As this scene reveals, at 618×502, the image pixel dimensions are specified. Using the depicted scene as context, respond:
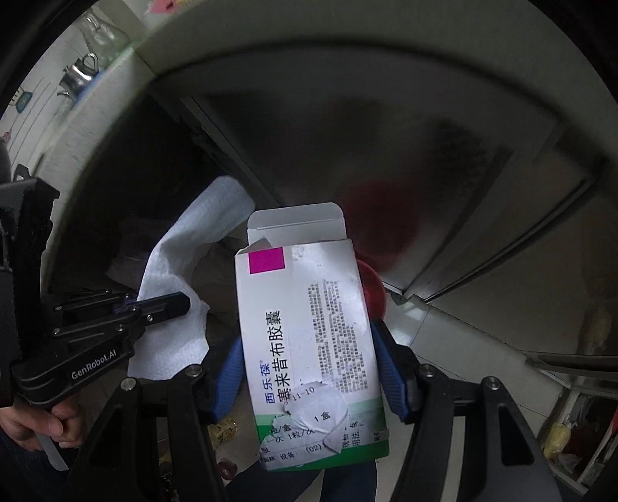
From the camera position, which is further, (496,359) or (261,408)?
(496,359)

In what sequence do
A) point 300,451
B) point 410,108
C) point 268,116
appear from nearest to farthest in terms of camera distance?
1. point 300,451
2. point 410,108
3. point 268,116

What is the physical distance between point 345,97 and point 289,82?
0.126 feet

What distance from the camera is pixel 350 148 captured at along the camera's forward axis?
0.177 meters

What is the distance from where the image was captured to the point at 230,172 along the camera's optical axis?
39.1 cm

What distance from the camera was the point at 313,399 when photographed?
0.284ft

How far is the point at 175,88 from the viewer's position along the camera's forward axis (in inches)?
6.28

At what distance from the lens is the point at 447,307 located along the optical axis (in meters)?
0.581

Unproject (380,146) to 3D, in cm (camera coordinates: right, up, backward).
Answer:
(5.2, 8.6, -15.3)

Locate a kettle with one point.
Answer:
(77,77)

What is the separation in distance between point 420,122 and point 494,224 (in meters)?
0.119

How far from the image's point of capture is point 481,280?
0.935 ft

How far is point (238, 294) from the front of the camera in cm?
10.6

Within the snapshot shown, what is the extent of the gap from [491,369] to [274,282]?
2.862 feet

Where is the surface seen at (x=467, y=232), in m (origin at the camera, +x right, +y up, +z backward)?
(0.158, 0.032, -0.198)

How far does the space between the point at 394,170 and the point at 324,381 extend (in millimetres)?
166

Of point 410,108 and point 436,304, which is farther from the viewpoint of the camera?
point 436,304

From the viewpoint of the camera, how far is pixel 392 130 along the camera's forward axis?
12.8 centimetres
